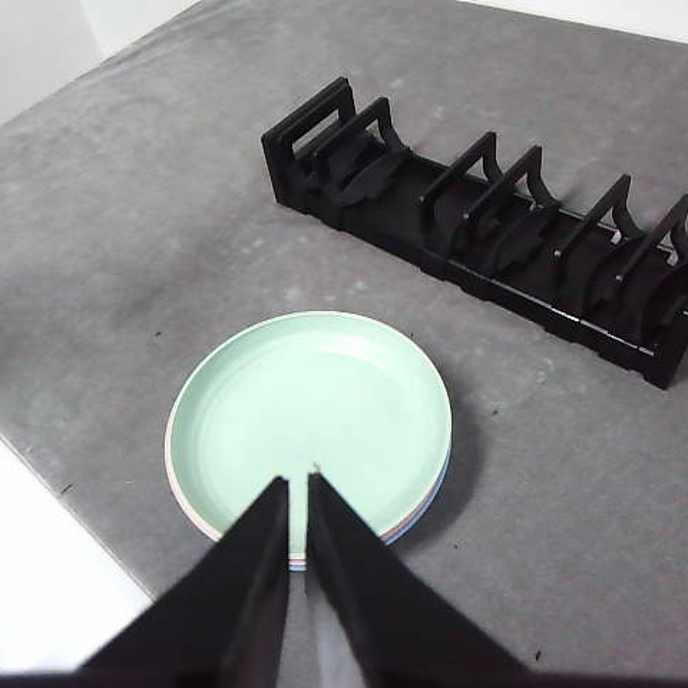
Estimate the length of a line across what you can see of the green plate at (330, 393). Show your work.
Physical size ~ 20.1 cm
Opposite edges: (170, 477), (446, 396)
Size in the image = sqrt((446 - 170)**2 + (477 - 396)**2) = 288 px
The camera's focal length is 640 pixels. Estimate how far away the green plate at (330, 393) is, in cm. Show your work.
Distance = focal length * physical size / size in the image = 640 * 20.1 / 288 = 44.7 cm
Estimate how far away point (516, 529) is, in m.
0.419
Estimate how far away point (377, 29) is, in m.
0.861
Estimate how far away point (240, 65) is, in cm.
87.0
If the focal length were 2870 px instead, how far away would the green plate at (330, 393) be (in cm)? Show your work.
Distance = focal length * physical size / size in the image = 2870 * 20.1 / 288 = 200.3 cm
